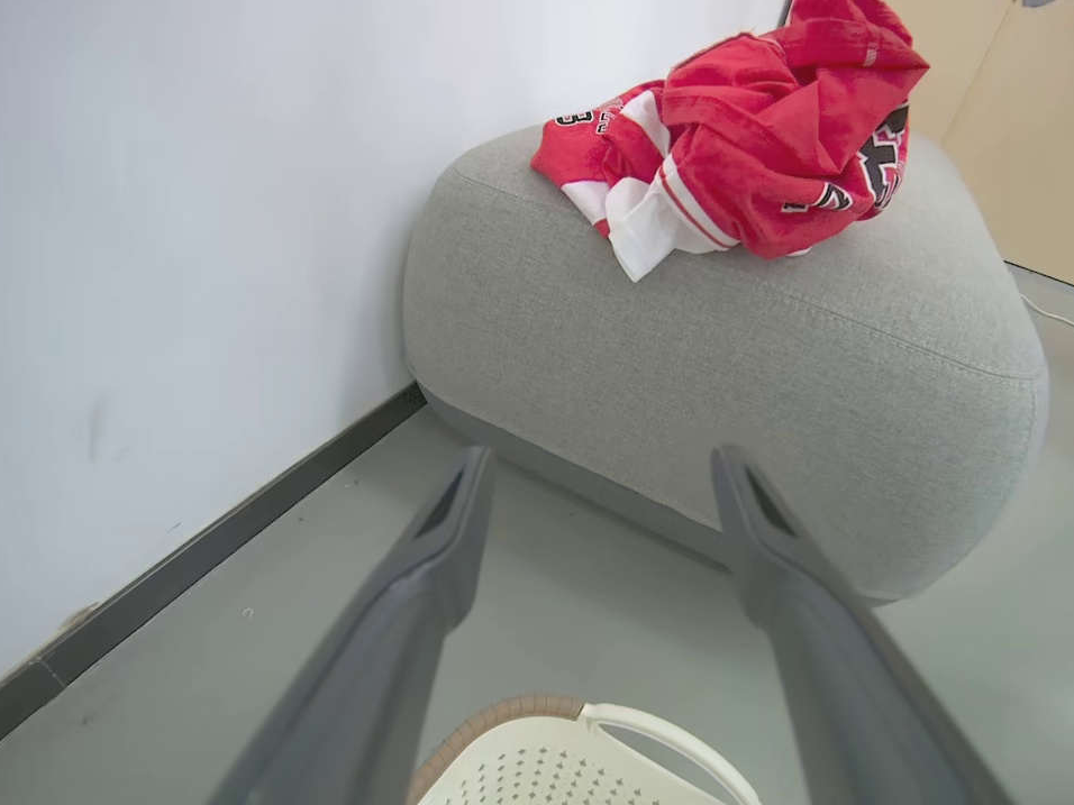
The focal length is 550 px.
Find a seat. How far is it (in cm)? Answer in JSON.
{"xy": [751, 367], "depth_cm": 40.6}
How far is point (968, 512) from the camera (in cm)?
40.1
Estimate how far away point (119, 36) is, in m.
0.271
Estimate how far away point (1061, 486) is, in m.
0.834
